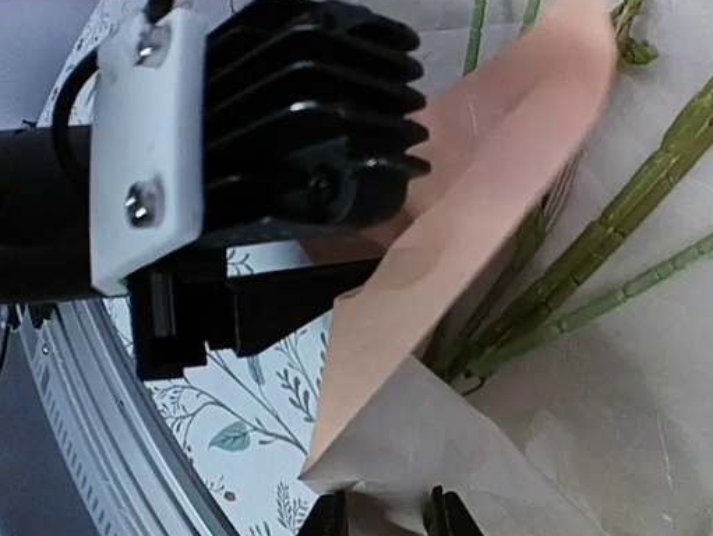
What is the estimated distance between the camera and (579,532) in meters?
0.133

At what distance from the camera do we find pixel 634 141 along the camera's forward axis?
0.140 m

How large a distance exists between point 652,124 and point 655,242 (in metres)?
0.041

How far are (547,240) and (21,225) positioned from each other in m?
0.164

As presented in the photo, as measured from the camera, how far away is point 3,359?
431mm

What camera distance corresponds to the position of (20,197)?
0.107m

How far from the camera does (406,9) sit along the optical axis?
199 millimetres

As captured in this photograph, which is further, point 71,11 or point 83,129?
point 71,11

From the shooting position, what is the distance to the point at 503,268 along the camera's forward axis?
16.1 centimetres

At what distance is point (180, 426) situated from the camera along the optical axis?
249mm

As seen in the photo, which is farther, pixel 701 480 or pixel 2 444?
pixel 2 444

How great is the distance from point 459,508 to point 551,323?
3.46 inches

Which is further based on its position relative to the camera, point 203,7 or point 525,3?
point 203,7

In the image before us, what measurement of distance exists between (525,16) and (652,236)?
0.329 feet

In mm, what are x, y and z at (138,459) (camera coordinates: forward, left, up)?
(270, 142, -123)

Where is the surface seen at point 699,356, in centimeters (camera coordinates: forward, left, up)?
(12.3, -10.9, -2.8)

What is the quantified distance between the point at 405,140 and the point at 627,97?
12.6 centimetres

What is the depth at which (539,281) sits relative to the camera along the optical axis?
0.154 metres

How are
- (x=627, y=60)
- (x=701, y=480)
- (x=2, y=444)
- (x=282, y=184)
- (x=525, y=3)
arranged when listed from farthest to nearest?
(x=2, y=444)
(x=525, y=3)
(x=627, y=60)
(x=701, y=480)
(x=282, y=184)

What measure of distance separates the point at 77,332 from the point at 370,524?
0.320 meters

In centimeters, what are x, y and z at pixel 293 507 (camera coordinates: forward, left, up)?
(20.1, 3.0, -11.1)

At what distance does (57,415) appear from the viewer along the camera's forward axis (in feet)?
1.115

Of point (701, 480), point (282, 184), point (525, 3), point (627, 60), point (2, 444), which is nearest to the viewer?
point (282, 184)
